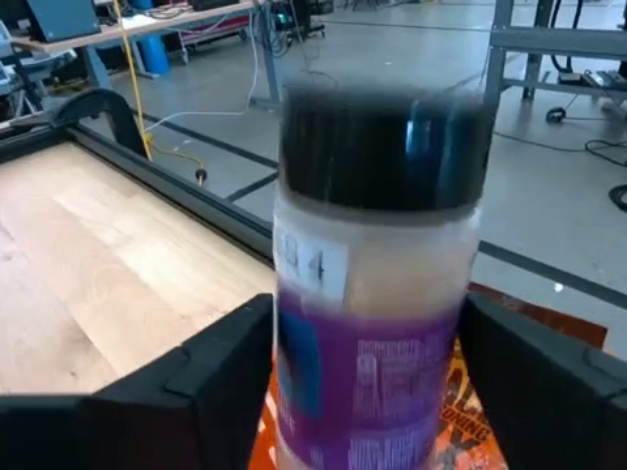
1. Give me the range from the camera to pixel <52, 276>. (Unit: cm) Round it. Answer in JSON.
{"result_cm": 31}
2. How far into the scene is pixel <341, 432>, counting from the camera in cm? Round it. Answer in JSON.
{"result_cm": 9}
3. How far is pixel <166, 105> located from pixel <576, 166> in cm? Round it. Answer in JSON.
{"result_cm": 290}
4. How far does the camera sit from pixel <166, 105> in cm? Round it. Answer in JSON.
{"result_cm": 339}
